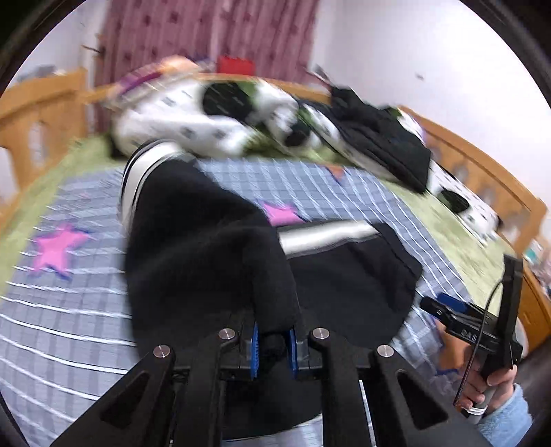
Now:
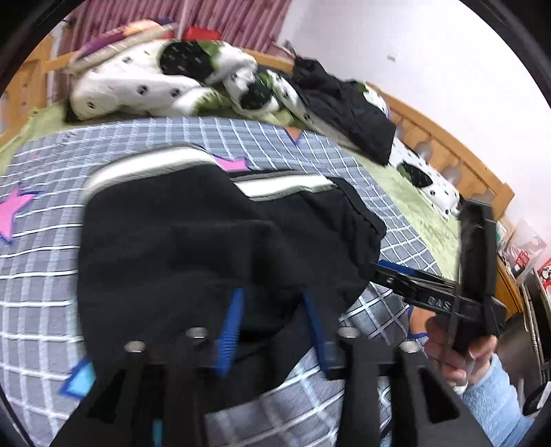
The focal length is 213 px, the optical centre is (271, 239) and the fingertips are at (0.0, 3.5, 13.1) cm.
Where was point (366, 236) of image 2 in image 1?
[404, 281]
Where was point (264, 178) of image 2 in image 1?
[313, 229]
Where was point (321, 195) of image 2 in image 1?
[366, 244]
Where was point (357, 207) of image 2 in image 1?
[398, 253]
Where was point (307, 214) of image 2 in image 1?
[353, 264]
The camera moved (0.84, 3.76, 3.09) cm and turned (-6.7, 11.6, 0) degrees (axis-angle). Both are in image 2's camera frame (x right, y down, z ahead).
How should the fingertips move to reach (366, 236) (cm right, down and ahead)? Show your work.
Match in image 1: (404, 281)
Lens distortion: too large to triangulate
Estimated depth ≈ 31.2 cm
Right of the camera ≈ 14.9 cm
Down from the camera ≈ -0.4 cm
From the fingertips = (right, down, depth) - fingertips = (14.9, -0.4, 31.2) - (0.0, 3.5, 13.1) = (14.9, -3.9, 18.1) cm
Between the fingers? no
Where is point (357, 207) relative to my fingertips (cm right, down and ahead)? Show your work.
Match in image 1: (398, 253)
Lens distortion: too large to triangulate
Estimated depth ≈ 33.5 cm
Right of the camera ≈ 14.5 cm
Down from the camera ≈ -5.3 cm
From the fingertips = (right, down, depth) - fingertips = (14.5, -5.3, 33.5) - (0.0, 3.5, 13.1) = (14.5, -8.8, 20.4) cm
Between the fingers? no
